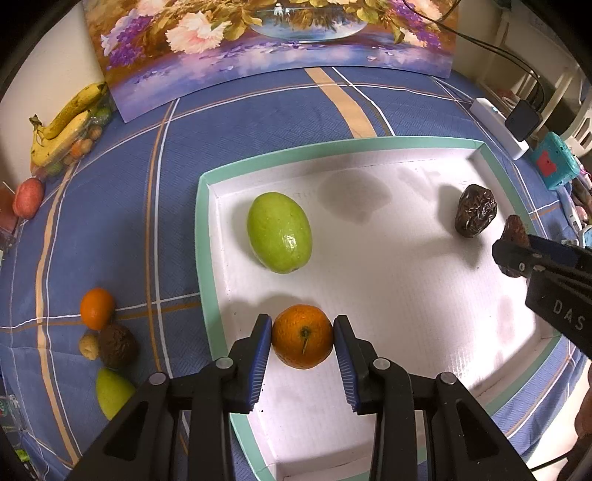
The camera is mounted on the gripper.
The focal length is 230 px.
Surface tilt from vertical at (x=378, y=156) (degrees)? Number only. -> 15
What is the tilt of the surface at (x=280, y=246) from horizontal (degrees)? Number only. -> 29
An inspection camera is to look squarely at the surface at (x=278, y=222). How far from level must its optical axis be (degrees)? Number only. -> 80
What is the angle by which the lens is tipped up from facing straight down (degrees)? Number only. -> 22
